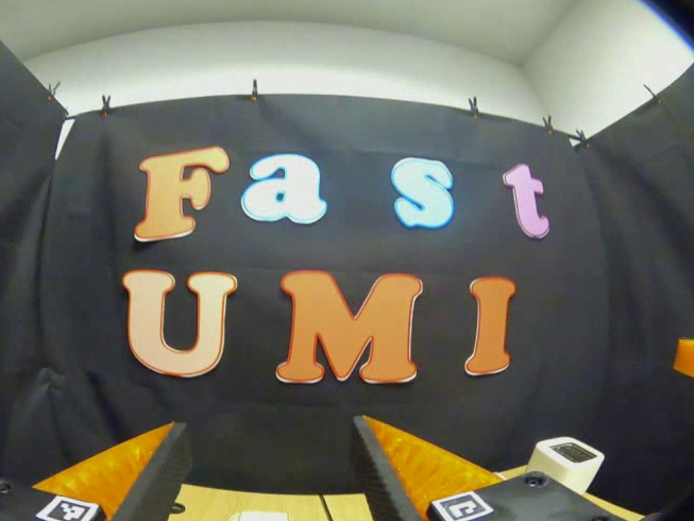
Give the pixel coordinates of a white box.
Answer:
(566, 461)

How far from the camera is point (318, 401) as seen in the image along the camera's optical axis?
835 millimetres

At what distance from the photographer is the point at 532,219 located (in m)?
1.09

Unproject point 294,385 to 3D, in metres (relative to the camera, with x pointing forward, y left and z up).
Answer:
(0.836, 0.124, -0.374)

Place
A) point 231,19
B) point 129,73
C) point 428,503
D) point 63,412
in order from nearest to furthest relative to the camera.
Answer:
point 428,503, point 63,412, point 129,73, point 231,19

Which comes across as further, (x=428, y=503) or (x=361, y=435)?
(x=361, y=435)

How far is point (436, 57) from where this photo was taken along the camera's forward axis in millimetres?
2143

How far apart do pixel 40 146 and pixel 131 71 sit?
158.4cm

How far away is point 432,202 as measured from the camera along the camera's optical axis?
1062mm

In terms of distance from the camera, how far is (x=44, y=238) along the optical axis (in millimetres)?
802

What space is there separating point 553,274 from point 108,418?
1.53 metres

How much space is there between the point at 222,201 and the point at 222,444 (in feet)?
2.72

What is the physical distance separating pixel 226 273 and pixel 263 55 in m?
2.06

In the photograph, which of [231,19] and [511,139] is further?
[231,19]

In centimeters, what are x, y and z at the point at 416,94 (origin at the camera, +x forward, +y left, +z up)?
(155.9, -41.2, 96.4)

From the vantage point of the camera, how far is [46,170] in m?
0.87

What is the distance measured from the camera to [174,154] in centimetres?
104.5

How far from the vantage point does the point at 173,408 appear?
0.77 m
